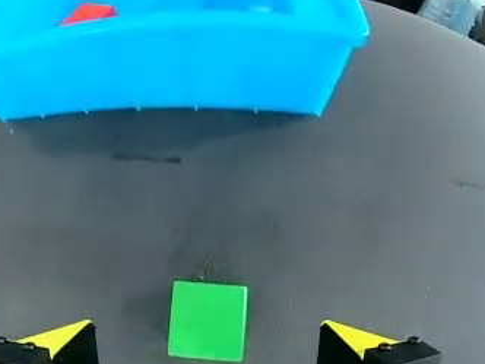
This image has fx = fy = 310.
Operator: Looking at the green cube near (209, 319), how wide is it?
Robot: 1.1 inches
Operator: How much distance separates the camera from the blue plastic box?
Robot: 5.8 inches
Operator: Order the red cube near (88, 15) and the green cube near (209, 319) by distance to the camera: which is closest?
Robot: The green cube
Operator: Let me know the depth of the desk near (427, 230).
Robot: 5.8 inches
